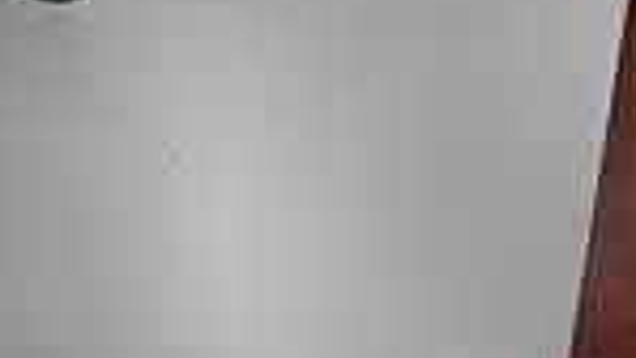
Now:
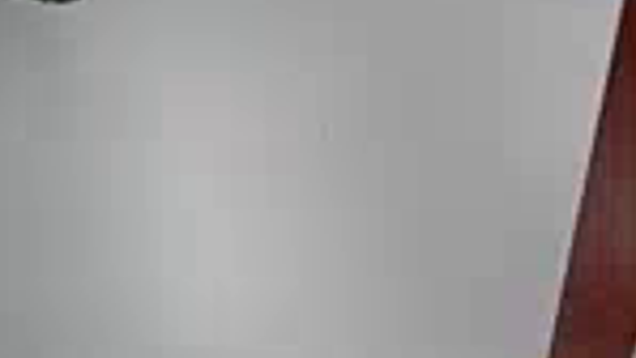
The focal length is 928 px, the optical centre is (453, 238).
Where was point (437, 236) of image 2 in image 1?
[450, 174]
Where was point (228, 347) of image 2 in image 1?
[225, 286]
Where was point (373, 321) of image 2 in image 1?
[385, 265]
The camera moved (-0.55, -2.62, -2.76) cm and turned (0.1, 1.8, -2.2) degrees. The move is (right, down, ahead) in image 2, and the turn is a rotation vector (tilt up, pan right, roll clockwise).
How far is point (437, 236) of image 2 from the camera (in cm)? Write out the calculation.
Same point in image 1: (450, 174)
Lens distortion: small
Without the rotation = (450, 174) rotated by (-0.1, -1.8, 2.2) degrees = (423, 175)
Shift in y = 175 - 236 = -61 px
Pixels from centre = 175 - 238 = -63 px
Depth = (focal length * move down - pixels from centre * move ahead) / shift = (928 * (-2.62) - (-63) * (-2.76)) / (-61) = (-2431.36 - 173.88) / (-61) = -2605.24 / (-61) = 42.7 cm
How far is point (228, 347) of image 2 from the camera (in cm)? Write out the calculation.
Same point in image 1: (225, 286)
Lens distortion: small
Without the rotation = (225, 286) rotated by (-0.1, -1.8, 2.2) degrees = (192, 279)
Shift in y = 279 - 347 = -68 px
Pixels from centre = 279 - 238 = 41 px
Depth = (focal length * move down - pixels from centre * move ahead) / shift = (928 * (-2.62) - 41 * (-2.76)) / (-68) = (-2431.36 - (-113.16)) / (-68) = -2318.2 / (-68) = 34.1 cm
